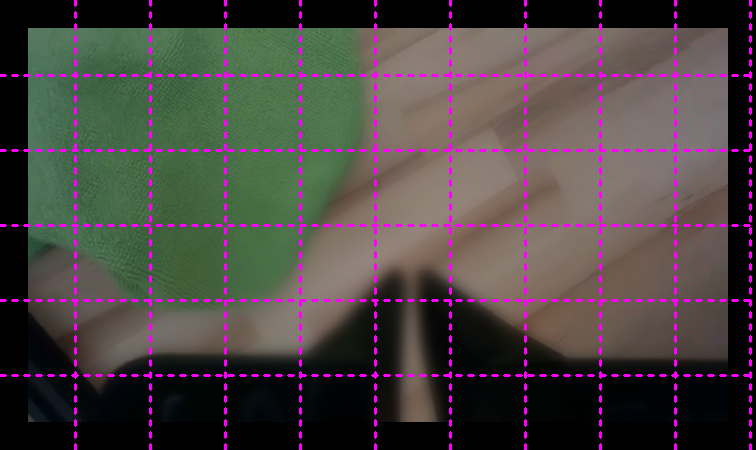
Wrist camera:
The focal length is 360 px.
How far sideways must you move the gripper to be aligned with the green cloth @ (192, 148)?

Left 118 mm.

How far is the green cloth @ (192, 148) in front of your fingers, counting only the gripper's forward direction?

108 mm.

